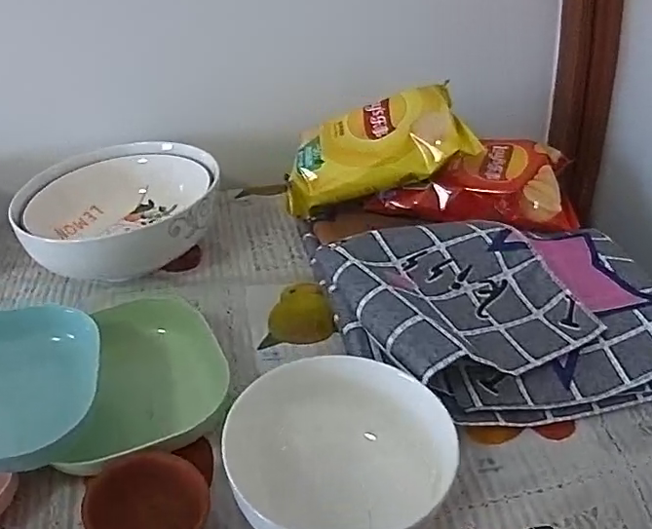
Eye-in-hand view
The image puts the spot at (102, 327) at a depth of 42.9cm.
Looking through the camera, the spot at (557, 502) is about 32.9cm away.
Between the spot at (377, 70) and the spot at (534, 182), the object deeper in the scene is the spot at (377, 70).
Taking depth into account, the spot at (557, 502) and the spot at (236, 308) are 28.2cm apart.
A string stretched from the spot at (377, 70) to the spot at (619, 519) would measure 50.8cm.
The real-world distance between the spot at (534, 182) and the spot at (378, 384) is approximately 28.3cm.
Between the spot at (236, 308) and the spot at (378, 384), the object deeper in the scene is the spot at (236, 308).
The range from the camera to the spot at (619, 519) is 31.8cm.
